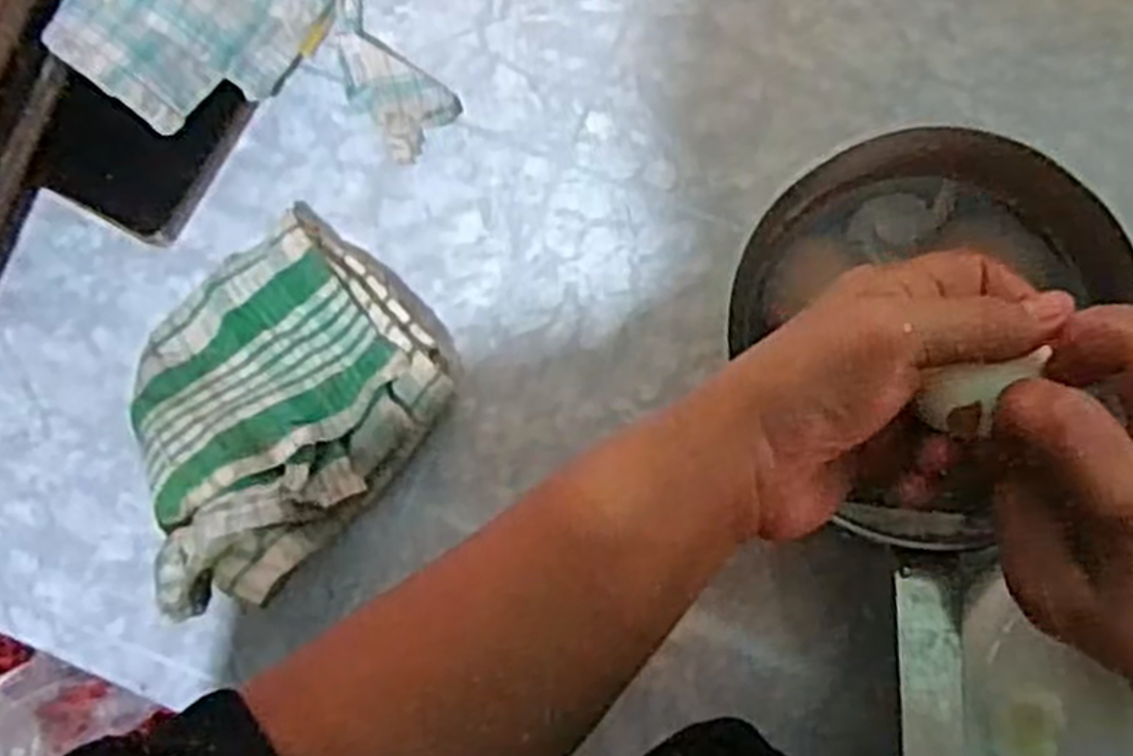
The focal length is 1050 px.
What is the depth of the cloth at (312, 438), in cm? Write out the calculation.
Edge pixels: (157, 606), (441, 322)
True size ≈ 16.6 cm
Size in pixels = sqrt((441 - 157)^2 + (606 - 322)^2) = 402 px
Depth = focal length * true size / size in pixels = 1050 * 16.6 / 402 = 43.4 cm
